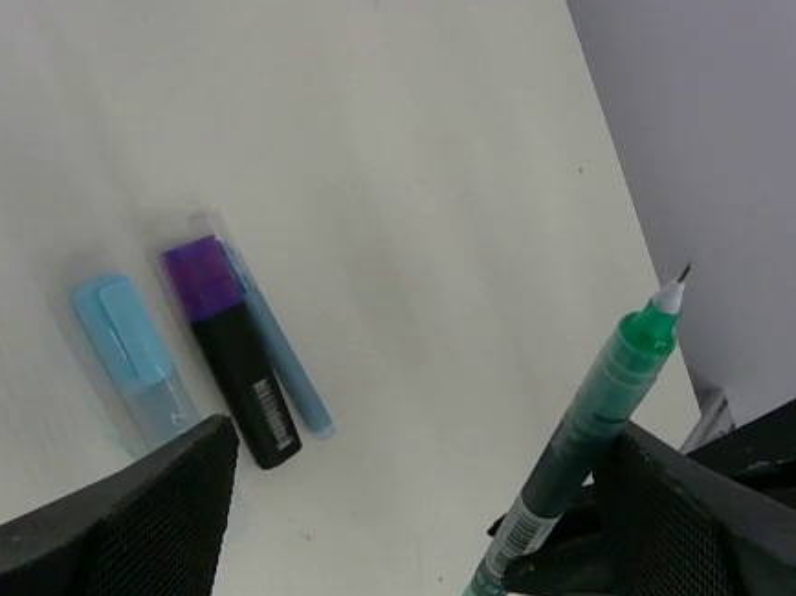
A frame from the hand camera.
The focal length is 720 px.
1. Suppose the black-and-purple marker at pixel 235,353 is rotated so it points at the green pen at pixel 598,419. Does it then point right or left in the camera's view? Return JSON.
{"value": "right"}
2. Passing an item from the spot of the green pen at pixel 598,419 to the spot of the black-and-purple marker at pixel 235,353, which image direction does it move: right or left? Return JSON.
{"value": "left"}
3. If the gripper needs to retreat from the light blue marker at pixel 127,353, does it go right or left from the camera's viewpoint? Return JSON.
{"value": "right"}
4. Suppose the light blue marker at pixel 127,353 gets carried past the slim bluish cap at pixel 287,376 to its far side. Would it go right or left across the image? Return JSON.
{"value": "right"}
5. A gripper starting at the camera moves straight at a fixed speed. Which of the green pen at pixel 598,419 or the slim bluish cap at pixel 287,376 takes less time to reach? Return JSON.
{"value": "the green pen"}
